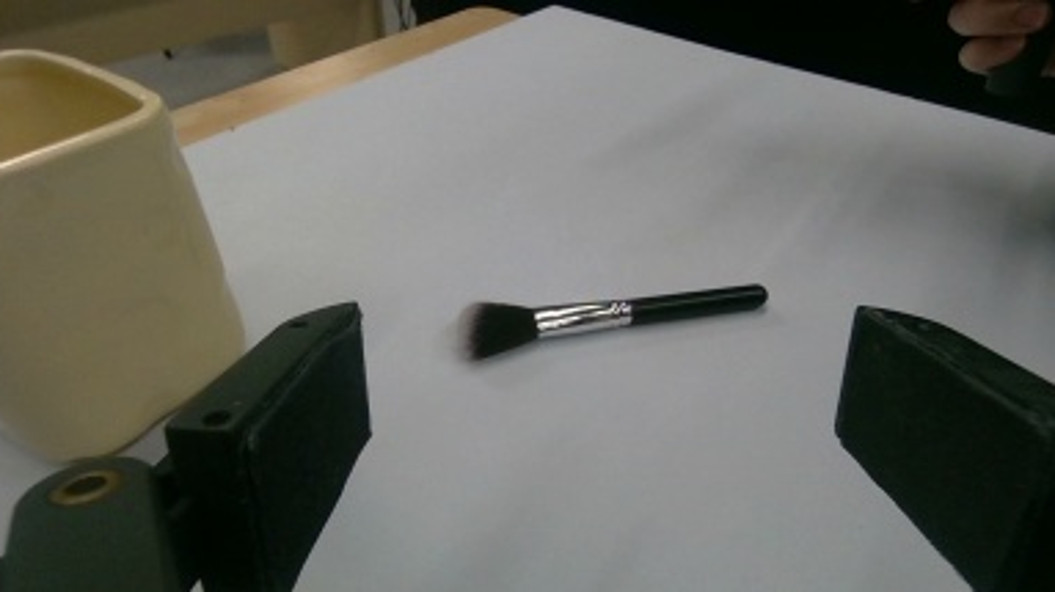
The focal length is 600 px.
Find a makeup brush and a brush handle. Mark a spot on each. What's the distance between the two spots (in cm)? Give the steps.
Makeup brush: at (505, 326), depth ≈ 26.8 cm
Brush handle: at (734, 298), depth ≈ 29.4 cm
Gap in the image plane ≈ 11.2 cm
Depth gap = 29.4 - 26.8 = 2.6 cm
Total distance = √(gap in the image plane² + depth gap²) = √(11.2² + 2.6²) = 11.5 cm
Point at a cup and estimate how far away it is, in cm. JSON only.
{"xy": [103, 323], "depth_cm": 18.7}
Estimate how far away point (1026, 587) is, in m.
0.063
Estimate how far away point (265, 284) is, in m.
0.294
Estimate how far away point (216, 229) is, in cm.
32.3
